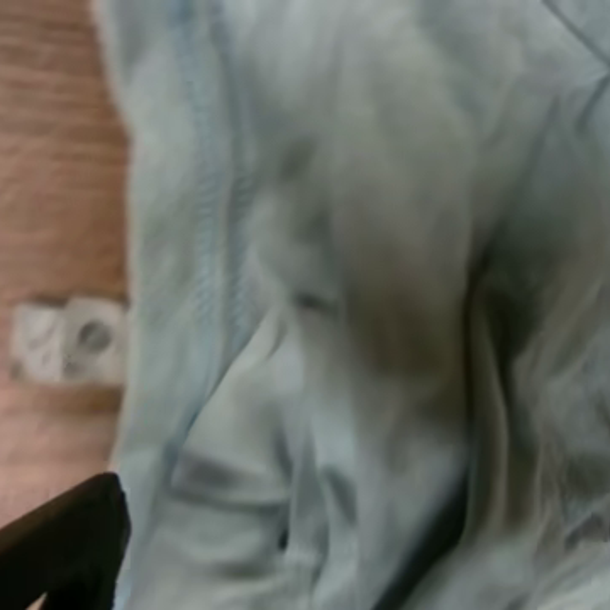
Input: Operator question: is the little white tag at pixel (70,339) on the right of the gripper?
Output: Nope.
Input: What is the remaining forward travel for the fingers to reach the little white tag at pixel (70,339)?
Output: It's 2.2 cm.
